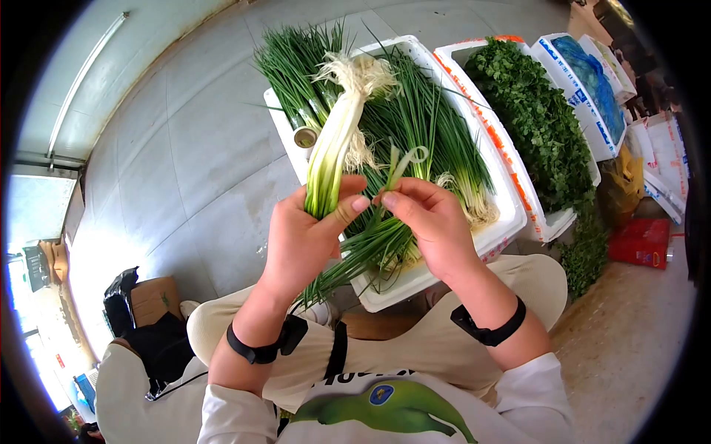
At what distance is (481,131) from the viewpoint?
17.32 inches

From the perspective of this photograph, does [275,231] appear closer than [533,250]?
Yes

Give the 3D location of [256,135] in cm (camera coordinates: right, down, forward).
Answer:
(-38.3, -36.4, 76.5)

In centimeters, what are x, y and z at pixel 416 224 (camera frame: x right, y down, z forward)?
(5.9, -0.6, 21.5)

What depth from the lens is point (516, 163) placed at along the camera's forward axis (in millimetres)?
440

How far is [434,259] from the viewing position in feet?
0.73

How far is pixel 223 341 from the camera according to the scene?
9.57 inches

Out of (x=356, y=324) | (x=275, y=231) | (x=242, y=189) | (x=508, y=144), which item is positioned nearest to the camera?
(x=275, y=231)

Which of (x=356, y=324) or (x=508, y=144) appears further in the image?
(x=356, y=324)

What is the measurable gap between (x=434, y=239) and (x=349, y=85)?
0.523 feet

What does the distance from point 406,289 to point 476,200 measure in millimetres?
304

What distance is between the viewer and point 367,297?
46.7 cm

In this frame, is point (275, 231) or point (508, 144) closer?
point (275, 231)

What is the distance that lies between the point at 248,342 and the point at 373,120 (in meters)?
0.53

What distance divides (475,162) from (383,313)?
560 mm

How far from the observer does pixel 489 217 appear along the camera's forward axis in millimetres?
527

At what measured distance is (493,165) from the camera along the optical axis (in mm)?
456

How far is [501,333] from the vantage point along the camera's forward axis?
223 millimetres

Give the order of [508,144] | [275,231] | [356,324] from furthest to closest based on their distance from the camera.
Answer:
[356,324]
[508,144]
[275,231]

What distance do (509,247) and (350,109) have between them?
899mm

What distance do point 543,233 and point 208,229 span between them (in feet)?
3.69

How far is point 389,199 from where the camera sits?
8.83 inches

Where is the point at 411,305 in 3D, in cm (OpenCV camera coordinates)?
(19.7, 26.5, 76.3)
